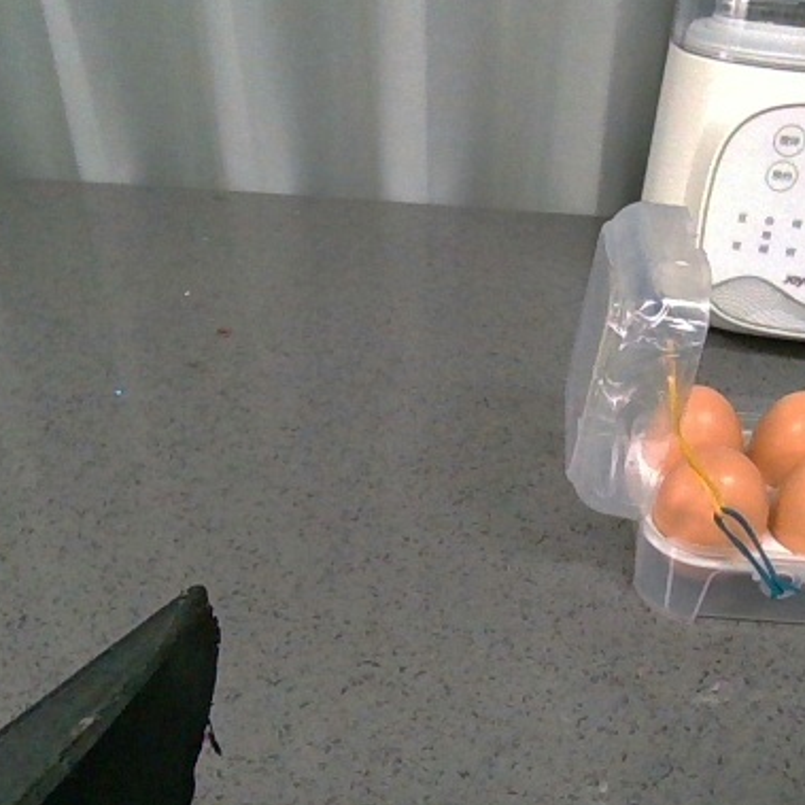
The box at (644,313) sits one hundred seventy-nine millimetres from the gripper's fingertips.
